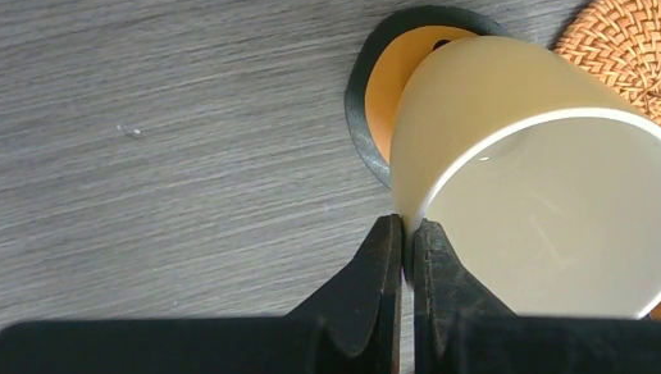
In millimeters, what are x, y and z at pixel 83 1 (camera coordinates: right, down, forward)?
(-87, -67, 209)

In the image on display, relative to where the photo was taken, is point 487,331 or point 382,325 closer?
point 487,331

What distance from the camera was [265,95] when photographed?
228 millimetres

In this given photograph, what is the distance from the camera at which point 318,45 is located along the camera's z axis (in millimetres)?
220

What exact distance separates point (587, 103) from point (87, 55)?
18.0cm

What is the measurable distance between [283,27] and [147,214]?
0.098m

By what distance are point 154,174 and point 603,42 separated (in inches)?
7.78

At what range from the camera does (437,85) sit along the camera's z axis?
16.1 cm

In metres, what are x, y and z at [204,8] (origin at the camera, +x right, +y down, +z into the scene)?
(-0.046, -0.067, 0.212)

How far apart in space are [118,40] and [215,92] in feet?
0.127

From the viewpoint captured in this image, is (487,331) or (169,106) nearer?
(487,331)

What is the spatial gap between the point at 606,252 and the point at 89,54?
195 millimetres

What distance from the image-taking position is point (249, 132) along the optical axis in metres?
0.235

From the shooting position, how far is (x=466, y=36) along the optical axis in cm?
21.5

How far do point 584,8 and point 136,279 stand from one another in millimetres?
228

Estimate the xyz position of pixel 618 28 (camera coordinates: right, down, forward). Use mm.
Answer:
(123, -68, 218)

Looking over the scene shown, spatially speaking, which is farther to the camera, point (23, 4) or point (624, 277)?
point (23, 4)

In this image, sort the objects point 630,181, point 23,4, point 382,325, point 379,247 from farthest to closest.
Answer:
point 23,4
point 630,181
point 379,247
point 382,325

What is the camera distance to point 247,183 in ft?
0.802

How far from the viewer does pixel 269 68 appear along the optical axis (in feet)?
0.732

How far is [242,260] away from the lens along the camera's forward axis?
10.26 inches

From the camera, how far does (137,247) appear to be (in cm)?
25.4

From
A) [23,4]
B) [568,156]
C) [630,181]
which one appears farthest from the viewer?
[23,4]
